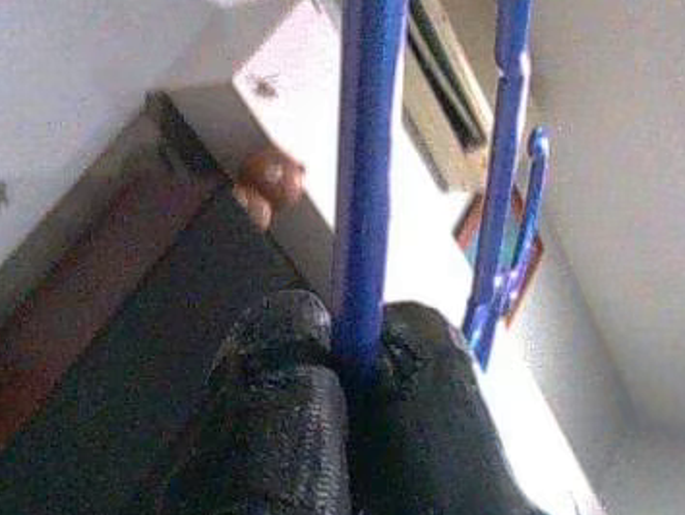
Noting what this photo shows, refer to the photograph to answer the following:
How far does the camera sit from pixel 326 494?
0.212 feet

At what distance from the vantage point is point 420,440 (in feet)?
0.233

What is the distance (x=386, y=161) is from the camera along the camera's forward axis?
0.075 metres

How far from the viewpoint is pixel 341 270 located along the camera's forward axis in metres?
0.080

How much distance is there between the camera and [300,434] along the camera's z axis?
69mm

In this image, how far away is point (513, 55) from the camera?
0.139 metres

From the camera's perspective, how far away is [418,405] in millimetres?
75
